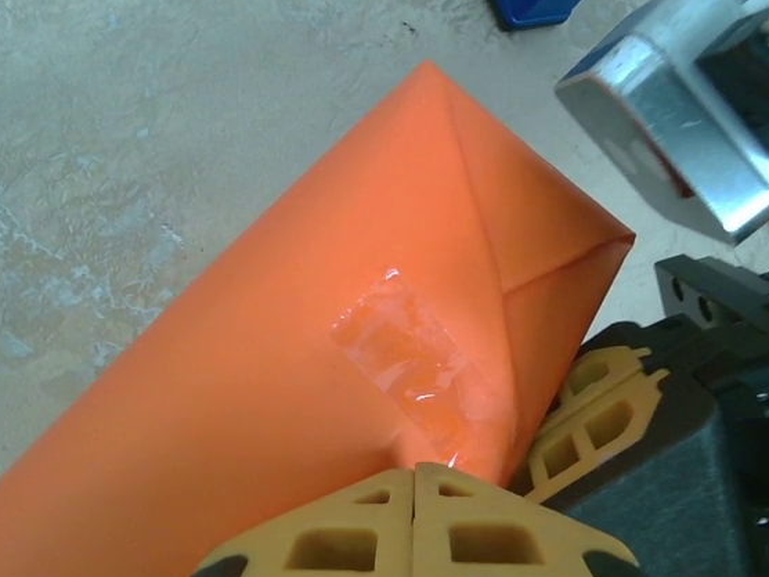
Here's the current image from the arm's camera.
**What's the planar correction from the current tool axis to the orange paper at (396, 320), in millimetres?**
left 3, up 25

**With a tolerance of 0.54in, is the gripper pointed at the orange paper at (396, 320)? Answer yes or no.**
no

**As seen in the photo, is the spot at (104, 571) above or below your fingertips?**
below

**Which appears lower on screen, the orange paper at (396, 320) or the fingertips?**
the fingertips

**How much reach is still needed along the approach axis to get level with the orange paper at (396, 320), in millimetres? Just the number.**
16

